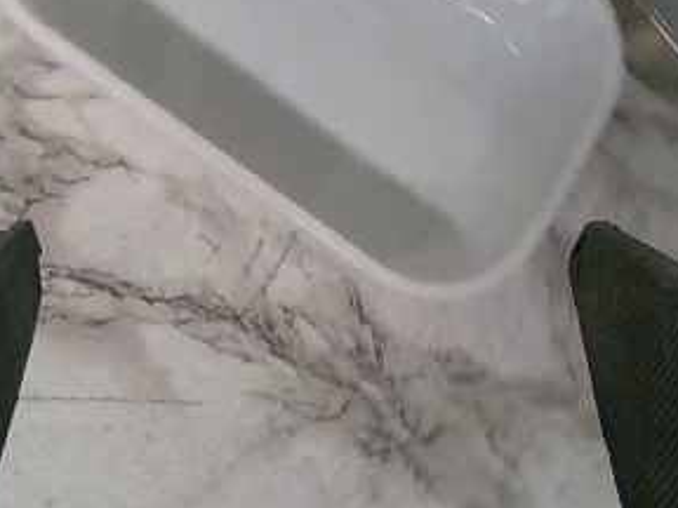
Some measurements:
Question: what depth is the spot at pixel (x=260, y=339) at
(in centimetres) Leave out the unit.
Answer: 39.4

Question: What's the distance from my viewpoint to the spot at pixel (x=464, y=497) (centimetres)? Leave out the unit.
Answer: 41.6

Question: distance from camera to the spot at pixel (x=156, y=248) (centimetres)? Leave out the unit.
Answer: 38.4

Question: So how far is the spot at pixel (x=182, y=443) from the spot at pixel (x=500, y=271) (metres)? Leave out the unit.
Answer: 0.144

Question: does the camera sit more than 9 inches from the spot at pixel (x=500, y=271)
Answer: yep

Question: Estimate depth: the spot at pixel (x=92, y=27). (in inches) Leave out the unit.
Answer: 15.0

